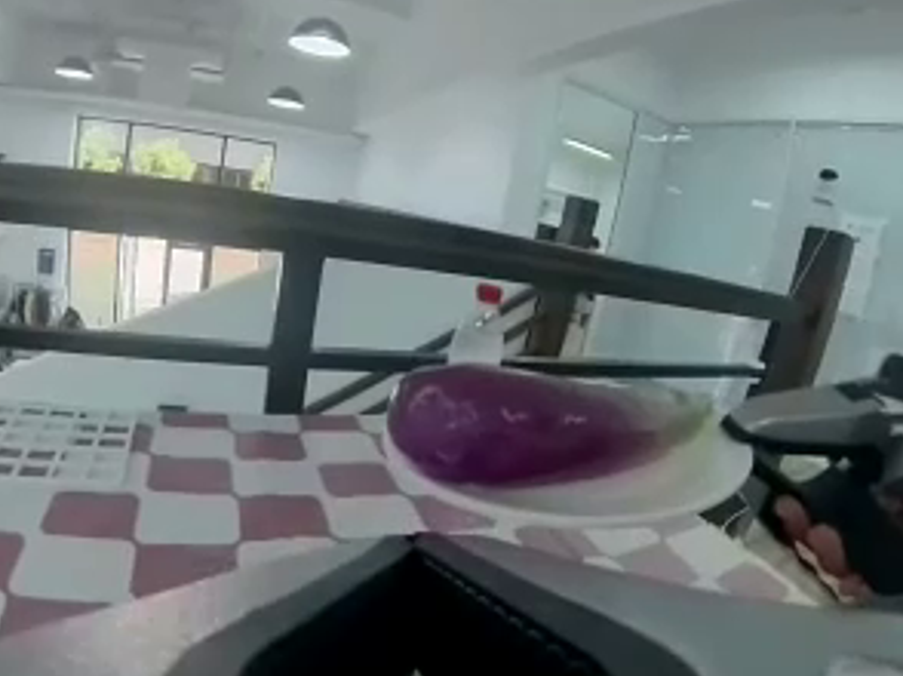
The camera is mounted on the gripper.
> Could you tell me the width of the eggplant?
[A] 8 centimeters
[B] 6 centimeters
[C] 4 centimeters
C
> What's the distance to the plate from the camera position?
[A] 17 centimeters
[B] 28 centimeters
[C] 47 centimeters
A
